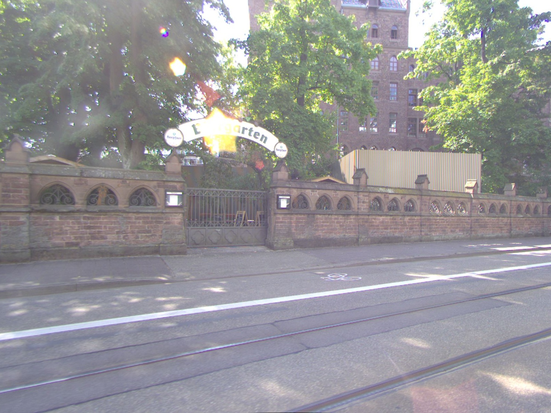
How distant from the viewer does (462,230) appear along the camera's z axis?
52.3ft

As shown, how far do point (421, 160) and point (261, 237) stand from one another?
38.6ft

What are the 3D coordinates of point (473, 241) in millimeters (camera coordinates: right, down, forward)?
(8650, 1473, 14373)

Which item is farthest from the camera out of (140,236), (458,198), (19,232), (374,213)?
(458,198)

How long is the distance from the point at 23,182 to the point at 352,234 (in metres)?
10.0

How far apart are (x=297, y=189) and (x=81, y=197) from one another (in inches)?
251

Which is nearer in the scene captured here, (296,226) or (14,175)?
(14,175)

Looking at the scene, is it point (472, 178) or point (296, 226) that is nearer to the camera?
point (296, 226)

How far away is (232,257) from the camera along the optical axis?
953cm

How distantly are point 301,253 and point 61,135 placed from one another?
32.1 ft

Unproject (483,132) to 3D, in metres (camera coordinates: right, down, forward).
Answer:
(12.42, -4.24, 19.63)

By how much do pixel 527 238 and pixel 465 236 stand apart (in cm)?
353

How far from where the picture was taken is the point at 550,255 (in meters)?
10.9

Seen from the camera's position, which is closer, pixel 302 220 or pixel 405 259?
pixel 405 259

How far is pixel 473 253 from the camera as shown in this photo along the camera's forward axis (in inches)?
458

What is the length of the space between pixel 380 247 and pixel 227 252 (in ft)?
17.6

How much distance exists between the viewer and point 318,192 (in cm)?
1223

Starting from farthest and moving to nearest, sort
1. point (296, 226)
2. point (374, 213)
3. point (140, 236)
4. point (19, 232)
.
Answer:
point (374, 213) → point (296, 226) → point (140, 236) → point (19, 232)

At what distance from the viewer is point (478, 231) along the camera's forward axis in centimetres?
1647

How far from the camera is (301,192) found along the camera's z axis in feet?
39.1

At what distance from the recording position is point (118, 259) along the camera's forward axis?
8.48 m

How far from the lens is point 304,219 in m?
11.9

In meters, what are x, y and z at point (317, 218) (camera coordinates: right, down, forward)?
(1.54, 0.40, 12.13)
